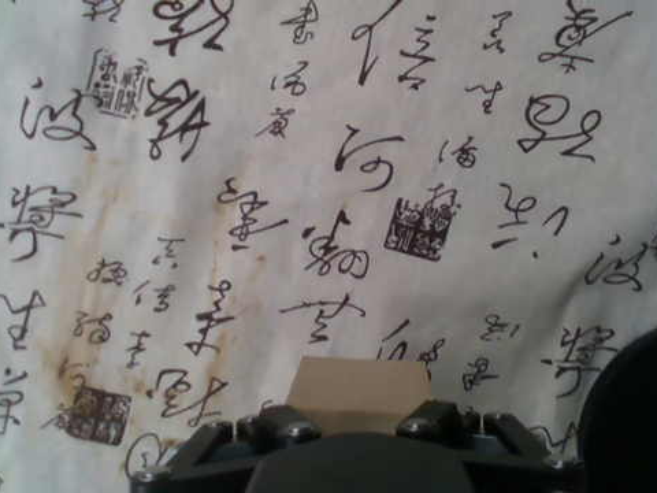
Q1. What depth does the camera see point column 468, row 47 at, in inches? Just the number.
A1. 12

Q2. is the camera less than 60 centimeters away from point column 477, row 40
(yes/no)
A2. Yes

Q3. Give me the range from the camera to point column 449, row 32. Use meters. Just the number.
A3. 0.31

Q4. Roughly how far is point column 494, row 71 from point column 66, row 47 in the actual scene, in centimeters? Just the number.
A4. 22

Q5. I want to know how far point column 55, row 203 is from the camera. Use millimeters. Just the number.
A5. 336

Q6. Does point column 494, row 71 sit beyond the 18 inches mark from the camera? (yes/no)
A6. No

